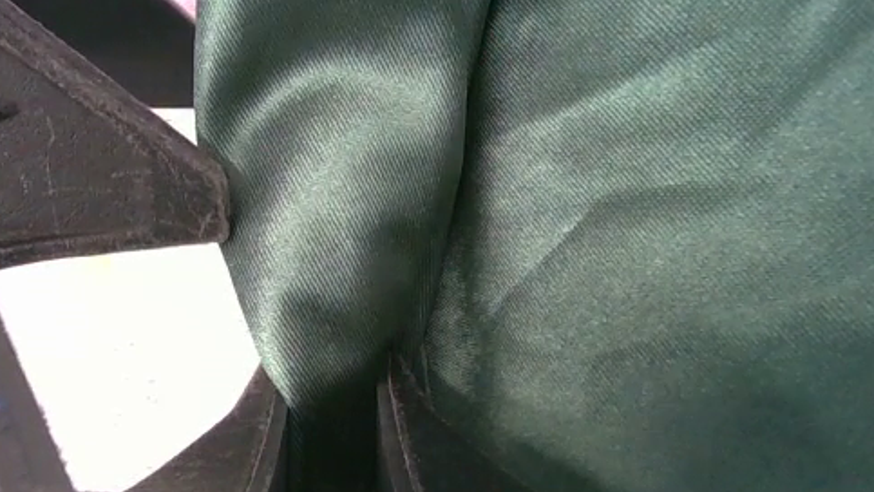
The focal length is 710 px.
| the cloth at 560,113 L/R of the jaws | right |
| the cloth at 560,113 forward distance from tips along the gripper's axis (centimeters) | 1.0 |
